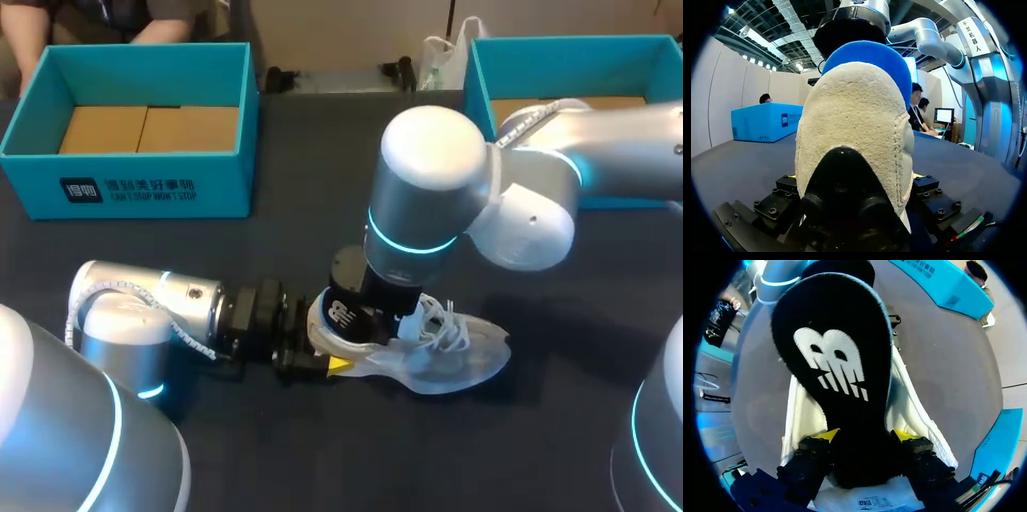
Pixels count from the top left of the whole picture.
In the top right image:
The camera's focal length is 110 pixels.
Is the shoe @ <853, 120> more remote from the camera than the point at <770, 93>? (Y/N) Answer: N
Depth reading at the point at <942, 99> (meters)? Answer: approximately 2.34 metres
What distance separates the point at <785, 73> from the camera (meters)? Answer: approximately 2.02 metres
How far back from the lens is the point at <770, 177> (meters)? Answer: approximately 0.12 metres
Let me know whether the point at <787, 70> is farther from the camera than 9 metres. (Y/N) Answer: N
